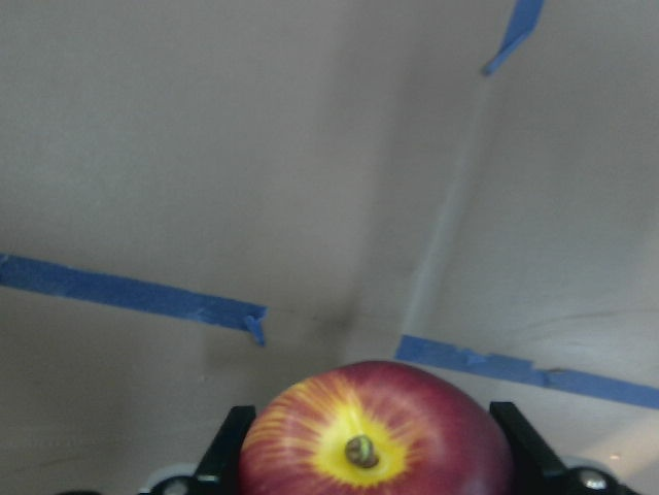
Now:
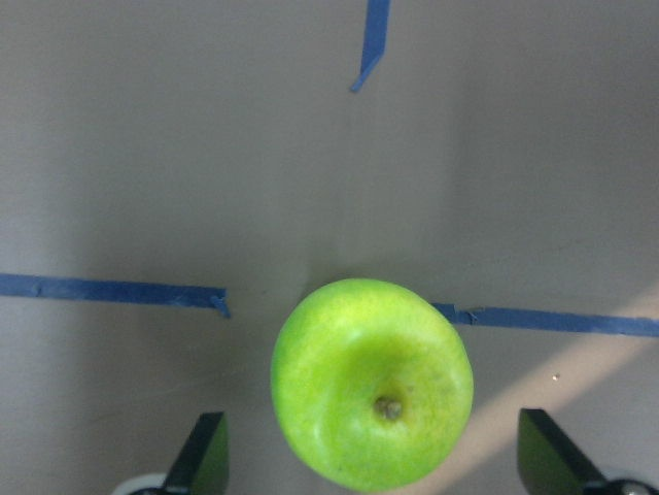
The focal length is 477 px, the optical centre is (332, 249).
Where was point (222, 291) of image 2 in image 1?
[261, 309]
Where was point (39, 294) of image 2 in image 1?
[1, 280]
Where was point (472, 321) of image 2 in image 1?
[545, 383]
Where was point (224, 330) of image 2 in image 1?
[253, 361]
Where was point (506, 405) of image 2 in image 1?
hidden
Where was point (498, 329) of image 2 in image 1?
[572, 396]
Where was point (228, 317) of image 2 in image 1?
[261, 345]
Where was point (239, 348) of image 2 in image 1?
[268, 385]
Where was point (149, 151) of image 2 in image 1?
[198, 101]
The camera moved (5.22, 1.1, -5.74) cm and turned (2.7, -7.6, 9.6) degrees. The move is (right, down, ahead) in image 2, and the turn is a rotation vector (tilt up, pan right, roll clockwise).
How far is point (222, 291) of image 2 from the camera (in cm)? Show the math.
Same point in image 1: (261, 309)
Lens distortion: small
Without the rotation = (261, 309) rotated by (-2.7, 7.6, -9.6) degrees = (337, 337)
Disparity in x = 337 - 222 = 115 px
Pixels from centre = 337 - 332 = 5 px
Depth = (focal length × move right - pixels from centre × move ahead) / disparity = (477 × 5.22 - 5 × (-5.74)) / 115 = (2489.94 - (-28.7)) / 115 = 2518.64 / 115 = 21.9 cm
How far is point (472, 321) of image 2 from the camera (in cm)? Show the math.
Same point in image 1: (545, 383)
Lens distortion: small
Without the rotation = (545, 383) rotated by (-2.7, 7.6, -9.6) degrees = (653, 372)
Disparity in x = 653 - 472 = 181 px
Pixels from centre = 653 - 332 = 321 px
Depth = (focal length × move right - pixels from centre × move ahead) / disparity = (477 × 5.22 - 321 × (-5.74)) / 181 = (2489.94 - (-1842.54)) / 181 = 4332.48 / 181 = 23.9 cm
